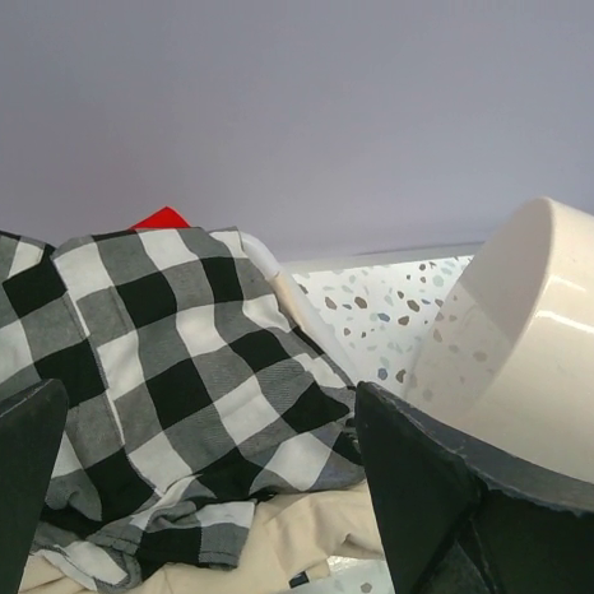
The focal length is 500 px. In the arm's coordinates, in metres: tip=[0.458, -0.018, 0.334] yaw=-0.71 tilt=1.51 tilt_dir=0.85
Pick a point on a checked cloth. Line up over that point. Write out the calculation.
Checked cloth: at (209, 408)
Where the gripper would land: (172, 544)
Gap right in the picture ≈ 0.020 m
Gap up in the picture ≈ 0.093 m
Picture right, in the arm's axes = (cos(yaw), sin(yaw)) = (cos(-0.71), sin(-0.71)) = (0.758, -0.652)
Picture up, in the arm's axes = (-sin(yaw), cos(yaw)) = (0.652, 0.758)
Move = gap right × picture right + gap up × picture up = 0.020 × (0.758, -0.652) + 0.093 × (0.652, 0.758) = (0.076, 0.057) m
Goal = tip + move = (0.458, -0.018) + (0.076, 0.057) = (0.534, 0.039) m
Distance to move = √(0.076² + 0.057²) = 0.095 m
Already lined up (within 0.02 m)? 0.095 ≥ 0.02, so no
